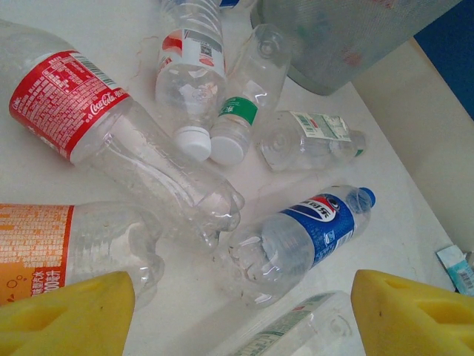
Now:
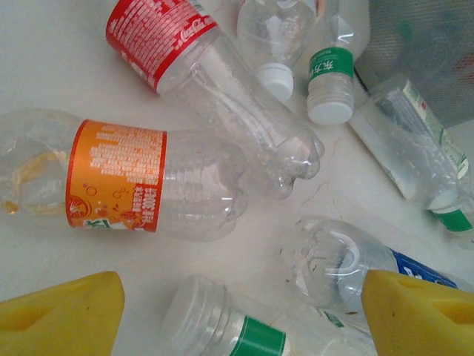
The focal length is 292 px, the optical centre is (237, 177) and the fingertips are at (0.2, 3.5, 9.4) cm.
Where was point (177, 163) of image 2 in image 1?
[82, 239]
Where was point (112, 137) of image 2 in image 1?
[8, 221]
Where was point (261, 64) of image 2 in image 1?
[179, 126]
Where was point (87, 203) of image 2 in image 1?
out of view
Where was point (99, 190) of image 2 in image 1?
out of view
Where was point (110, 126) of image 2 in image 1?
[7, 208]
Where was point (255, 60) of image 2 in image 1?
[174, 123]
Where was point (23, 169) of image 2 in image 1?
out of view
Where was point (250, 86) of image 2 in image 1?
[166, 150]
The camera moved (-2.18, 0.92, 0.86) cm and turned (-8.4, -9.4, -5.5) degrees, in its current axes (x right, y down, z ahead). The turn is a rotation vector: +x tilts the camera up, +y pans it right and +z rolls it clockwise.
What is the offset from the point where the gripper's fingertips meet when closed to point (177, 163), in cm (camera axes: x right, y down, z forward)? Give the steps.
In image 1: (82, 239)
Lens distortion: small
Corrected for the turn = (82, 239) rotated by (8.4, 9.4, 5.5) degrees = (138, 181)
Parallax in x = 138 - 177 = -39 px
Pixels from centre = 138 - 237 = -99 px
Depth = (focal length * move right - pixels from centre * move ahead) / parallax = (292 * (-2.18) - (-99) * 0.86) / (-39) = (-636.56 - (-85.14)) / (-39) = -551.42 / (-39) = 14.1 cm
Right of the camera = (x - centre x) * depth / focal length = (177 - 237) * 14.1 / 292 = -2.9 cm
Down from the camera = (y - centre y) * depth / focal length = (163 - 177) * 14.1 / 292 = -0.7 cm
From the fingertips = (right, down, depth) - fingertips = (-2.9, -0.7, 14.1) - (0.2, 3.5, 9.4) = (-3.1, -4.2, 4.7) cm
Would the fingertips close on that exact spot? no
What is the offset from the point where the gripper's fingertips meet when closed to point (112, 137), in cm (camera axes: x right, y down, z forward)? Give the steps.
In image 1: (8, 221)
Lens distortion: small
Corrected for the turn = (8, 221) rotated by (8.4, 9.4, 5.5) degrees = (77, 158)
Parallax in x = 77 - 112 = -35 px
Pixels from centre = 77 - 237 = -160 px
Depth = (focal length * move right - pixels from centre * move ahead) / parallax = (292 * (-2.18) - (-160) * 0.86) / (-35) = (-636.56 - (-137.6)) / (-35) = -498.96 / (-35) = 14.3 cm
Right of the camera = (x - centre x) * depth / focal length = (112 - 237) * 14.3 / 292 = -6.1 cm
Down from the camera = (y - centre y) * depth / focal length = (137 - 177) * 14.3 / 292 = -2.0 cm
From the fingertips = (right, down, depth) - fingertips = (-6.1, -2.0, 14.3) - (0.2, 3.5, 9.4) = (-6.3, -5.5, 4.9) cm
Would the fingertips close on that exact spot? no
